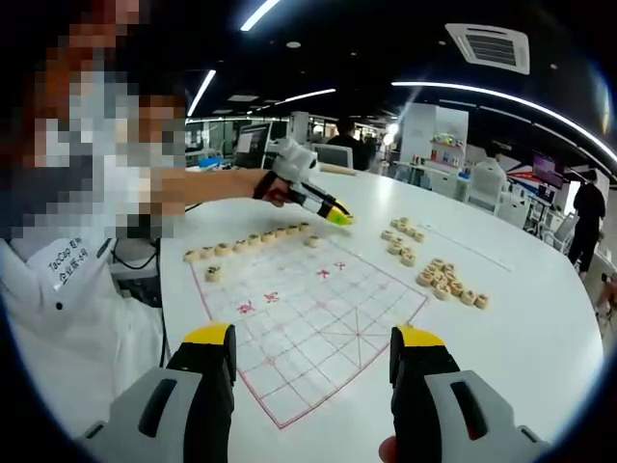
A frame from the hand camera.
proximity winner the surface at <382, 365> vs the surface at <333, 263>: the surface at <382, 365>
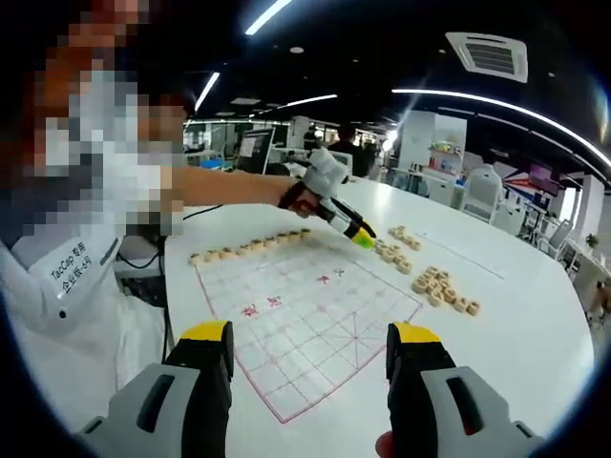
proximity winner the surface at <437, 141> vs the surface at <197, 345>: the surface at <197, 345>
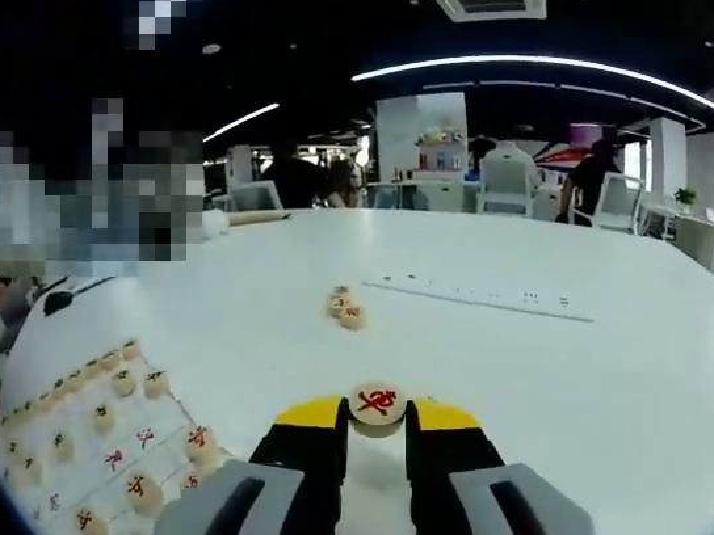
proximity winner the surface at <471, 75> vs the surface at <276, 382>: the surface at <276, 382>
